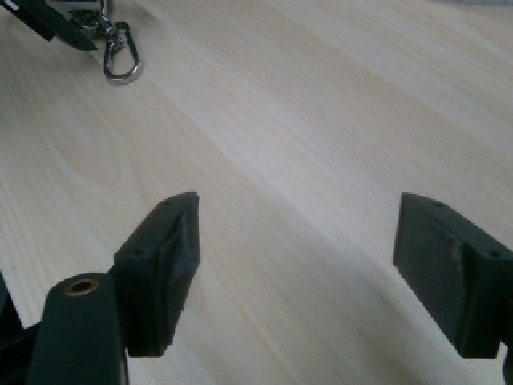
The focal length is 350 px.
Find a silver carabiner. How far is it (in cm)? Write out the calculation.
Location: (117, 39)
Opposite edges: (104, 59), (135, 48)
Apparent span = √((135 - 104)² + (59 - 48)²) = 33 px
True span ≈ 1.8 cm
Distance from the camera = focal length × true span / apparent span = 350 × 1.8 / 33 = 19.1 cm
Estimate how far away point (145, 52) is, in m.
0.202
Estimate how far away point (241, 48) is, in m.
0.190
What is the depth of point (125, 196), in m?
0.161
